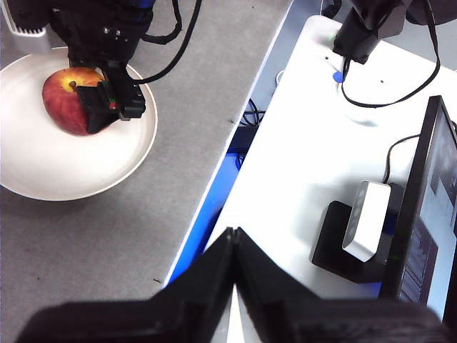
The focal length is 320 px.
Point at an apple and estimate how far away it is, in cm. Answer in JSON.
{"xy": [62, 105], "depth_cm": 36.5}
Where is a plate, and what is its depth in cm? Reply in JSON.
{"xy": [50, 163], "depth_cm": 37.8}
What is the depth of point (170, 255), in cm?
37.4
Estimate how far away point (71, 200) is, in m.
0.373
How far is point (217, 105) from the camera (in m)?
0.451
